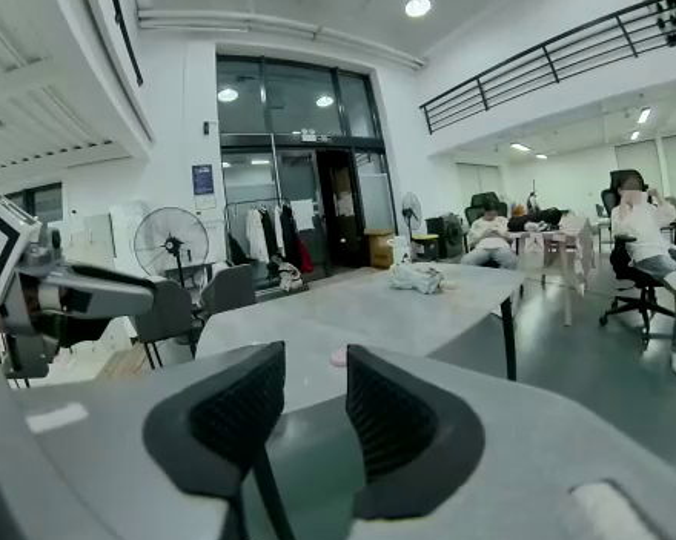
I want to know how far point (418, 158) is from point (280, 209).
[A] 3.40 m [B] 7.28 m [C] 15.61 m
A
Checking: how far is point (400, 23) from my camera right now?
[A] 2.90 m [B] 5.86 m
A
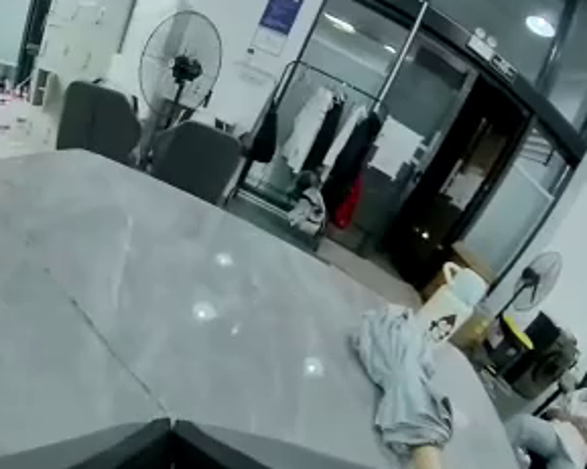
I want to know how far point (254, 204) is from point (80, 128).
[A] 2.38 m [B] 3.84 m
A
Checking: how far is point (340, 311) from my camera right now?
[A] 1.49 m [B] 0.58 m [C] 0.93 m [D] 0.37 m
B
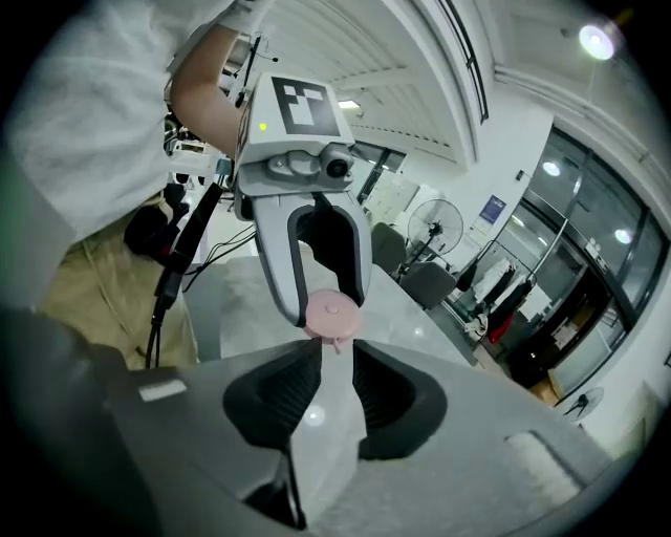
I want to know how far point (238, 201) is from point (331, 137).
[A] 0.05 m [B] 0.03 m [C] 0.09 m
C
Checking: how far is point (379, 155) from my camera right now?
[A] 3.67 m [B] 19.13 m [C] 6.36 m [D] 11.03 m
A
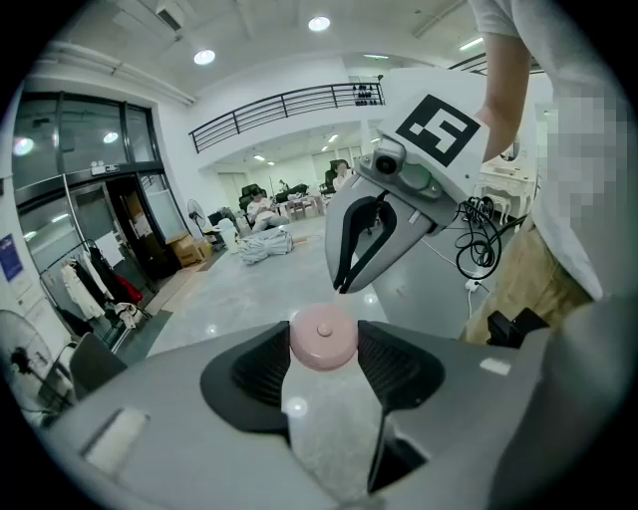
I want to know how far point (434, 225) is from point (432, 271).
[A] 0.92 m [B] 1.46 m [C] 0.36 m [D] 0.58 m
B
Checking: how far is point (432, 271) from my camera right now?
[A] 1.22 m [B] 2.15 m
A
